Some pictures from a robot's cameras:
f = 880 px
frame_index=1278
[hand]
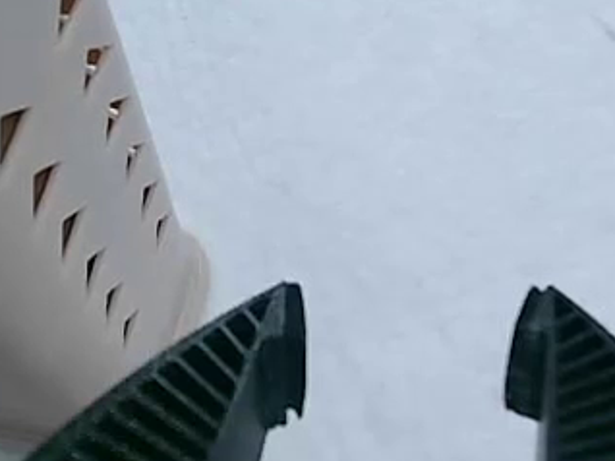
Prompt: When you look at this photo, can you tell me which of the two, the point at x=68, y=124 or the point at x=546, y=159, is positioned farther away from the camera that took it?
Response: the point at x=546, y=159

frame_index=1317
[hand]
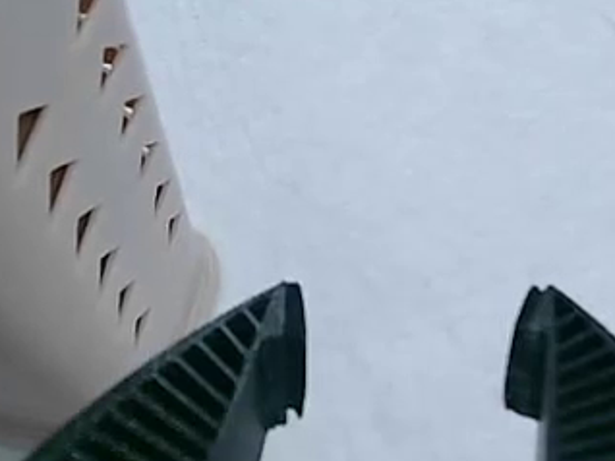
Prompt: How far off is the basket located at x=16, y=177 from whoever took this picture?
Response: around 13.5 centimeters

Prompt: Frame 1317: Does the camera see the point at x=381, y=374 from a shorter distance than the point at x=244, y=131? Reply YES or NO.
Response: YES

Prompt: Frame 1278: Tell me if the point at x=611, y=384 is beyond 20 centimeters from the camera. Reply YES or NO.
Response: NO

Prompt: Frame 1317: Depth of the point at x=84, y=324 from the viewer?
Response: around 17.6 centimeters

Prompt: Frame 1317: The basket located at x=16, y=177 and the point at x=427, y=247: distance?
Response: around 14.9 centimeters

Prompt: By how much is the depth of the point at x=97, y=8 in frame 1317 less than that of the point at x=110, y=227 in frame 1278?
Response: 3.2 centimeters

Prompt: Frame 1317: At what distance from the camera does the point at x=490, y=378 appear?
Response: around 24.0 centimeters

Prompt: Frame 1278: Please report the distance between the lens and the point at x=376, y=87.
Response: around 28.7 centimeters

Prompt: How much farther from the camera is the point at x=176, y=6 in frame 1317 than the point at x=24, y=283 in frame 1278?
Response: 15.6 centimeters

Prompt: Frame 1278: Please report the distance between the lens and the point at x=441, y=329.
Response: around 24.7 centimeters

